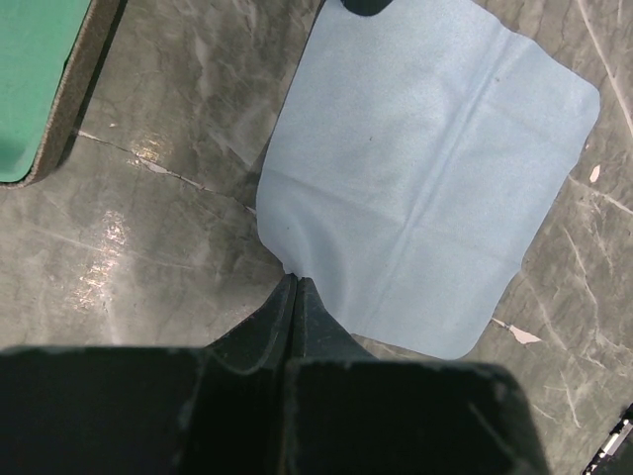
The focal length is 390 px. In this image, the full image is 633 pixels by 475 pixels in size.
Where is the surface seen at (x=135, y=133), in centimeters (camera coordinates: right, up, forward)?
(-6.0, 3.6, 12.8)

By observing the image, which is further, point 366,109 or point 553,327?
point 553,327

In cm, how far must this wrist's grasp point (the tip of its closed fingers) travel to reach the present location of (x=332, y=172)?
4.5

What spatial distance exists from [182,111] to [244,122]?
21 millimetres

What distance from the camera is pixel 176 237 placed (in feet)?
0.47

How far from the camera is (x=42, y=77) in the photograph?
115 mm

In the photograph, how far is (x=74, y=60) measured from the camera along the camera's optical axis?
4.06 inches

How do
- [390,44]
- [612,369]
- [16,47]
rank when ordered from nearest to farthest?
[16,47] → [390,44] → [612,369]

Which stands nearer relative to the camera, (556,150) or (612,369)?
(556,150)

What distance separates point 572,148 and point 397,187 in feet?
0.29

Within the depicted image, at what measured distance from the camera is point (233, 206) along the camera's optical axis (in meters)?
0.14

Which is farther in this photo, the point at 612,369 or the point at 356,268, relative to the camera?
the point at 612,369

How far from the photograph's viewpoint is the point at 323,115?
14.2 cm

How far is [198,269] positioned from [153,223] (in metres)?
0.02

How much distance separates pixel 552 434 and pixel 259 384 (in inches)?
10.29

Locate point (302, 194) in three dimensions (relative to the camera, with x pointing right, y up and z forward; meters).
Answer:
(-0.005, 0.017, 0.147)

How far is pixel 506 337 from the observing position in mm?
200

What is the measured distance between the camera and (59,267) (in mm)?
135

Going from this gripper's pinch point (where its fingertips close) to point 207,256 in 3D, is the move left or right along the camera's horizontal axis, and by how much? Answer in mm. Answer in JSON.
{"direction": "left", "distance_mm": 35}

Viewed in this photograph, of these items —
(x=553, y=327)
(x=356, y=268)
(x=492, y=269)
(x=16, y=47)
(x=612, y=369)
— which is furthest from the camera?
(x=612, y=369)

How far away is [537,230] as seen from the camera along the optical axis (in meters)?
0.18

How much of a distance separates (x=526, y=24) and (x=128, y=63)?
0.491 ft

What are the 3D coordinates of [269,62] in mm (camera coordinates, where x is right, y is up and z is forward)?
(-16, 61, 133)

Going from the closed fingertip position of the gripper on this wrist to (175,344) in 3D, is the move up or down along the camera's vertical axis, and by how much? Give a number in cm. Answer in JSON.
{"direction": "down", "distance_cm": 2.4}

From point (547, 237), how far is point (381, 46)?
0.402 feet

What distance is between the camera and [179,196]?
138mm

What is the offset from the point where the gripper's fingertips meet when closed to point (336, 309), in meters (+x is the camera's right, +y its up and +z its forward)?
(0.015, -0.012, 0.016)
